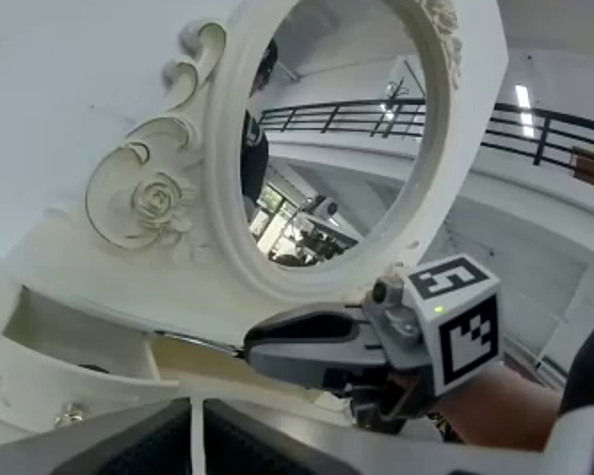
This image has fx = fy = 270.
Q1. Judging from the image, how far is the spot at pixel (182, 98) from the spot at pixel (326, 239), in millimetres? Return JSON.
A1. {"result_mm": 4023}

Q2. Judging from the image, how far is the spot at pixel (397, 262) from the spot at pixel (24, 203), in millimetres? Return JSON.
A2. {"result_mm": 727}

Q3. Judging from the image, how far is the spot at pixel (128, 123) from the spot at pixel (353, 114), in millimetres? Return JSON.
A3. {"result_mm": 5334}

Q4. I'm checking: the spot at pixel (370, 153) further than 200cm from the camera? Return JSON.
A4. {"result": true}

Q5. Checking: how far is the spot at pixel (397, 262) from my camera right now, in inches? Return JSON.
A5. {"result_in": 26.0}

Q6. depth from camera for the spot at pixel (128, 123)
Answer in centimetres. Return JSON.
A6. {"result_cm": 28.9}

